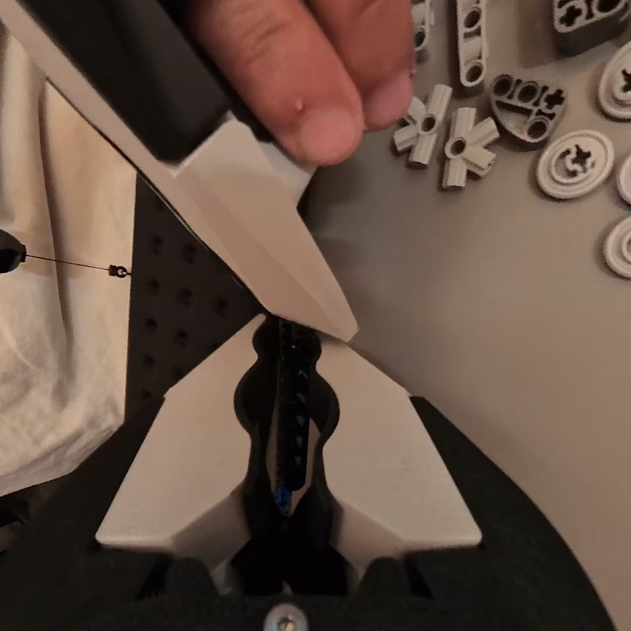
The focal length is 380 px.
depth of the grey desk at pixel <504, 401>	5.6 in.
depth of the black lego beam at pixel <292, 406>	5.4 in.
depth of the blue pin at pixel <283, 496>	5.5 in.
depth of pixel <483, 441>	5.7 in.
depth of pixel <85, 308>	9.8 in.
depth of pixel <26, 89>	8.9 in.
